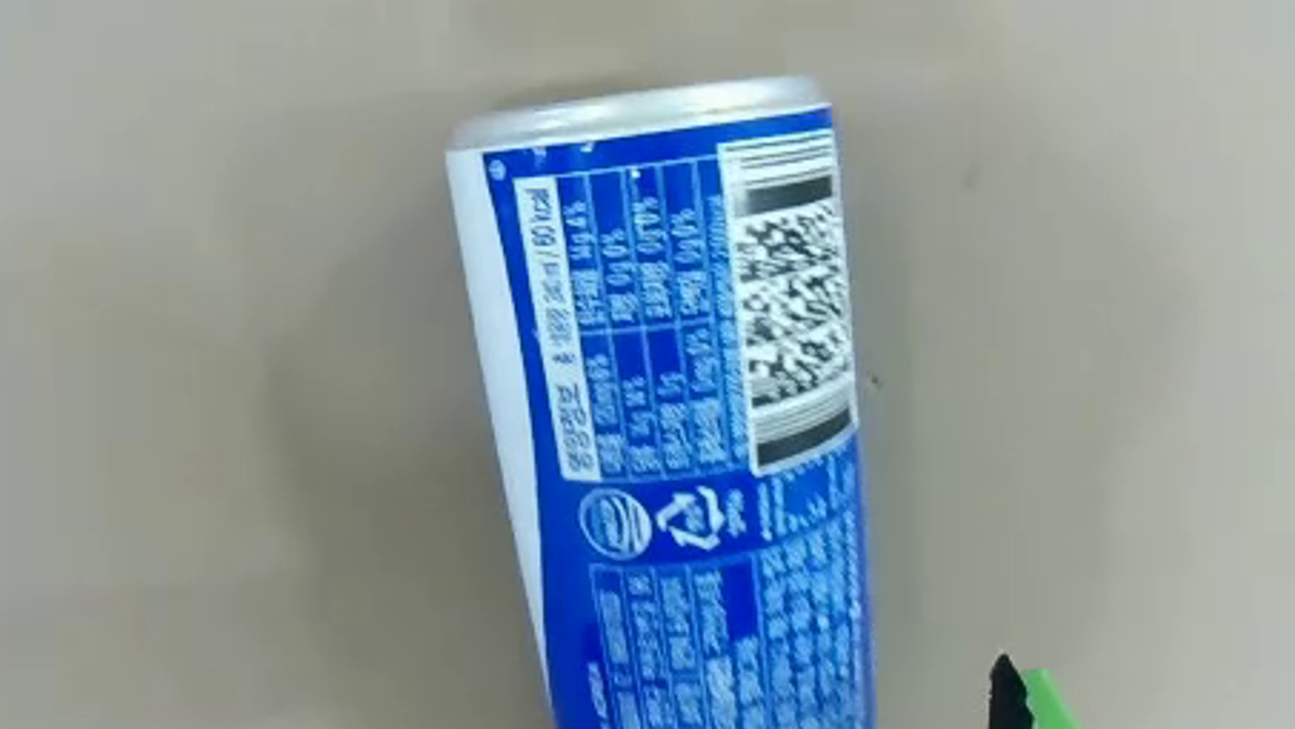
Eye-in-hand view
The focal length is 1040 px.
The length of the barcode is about 3.9 centimeters.
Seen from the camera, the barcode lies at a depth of 11.9 centimeters.
